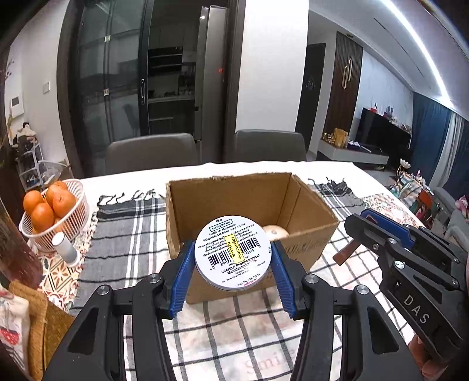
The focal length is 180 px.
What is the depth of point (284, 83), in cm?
127.0
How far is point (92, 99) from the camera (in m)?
0.997
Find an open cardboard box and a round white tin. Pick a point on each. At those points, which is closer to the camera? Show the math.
Open cardboard box: pixel (229, 199), depth ≈ 32.9 cm
Round white tin: pixel (233, 253), depth ≈ 10.6 cm
Depths: 10.6 < 32.9
Closer: round white tin
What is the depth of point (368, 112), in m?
2.274
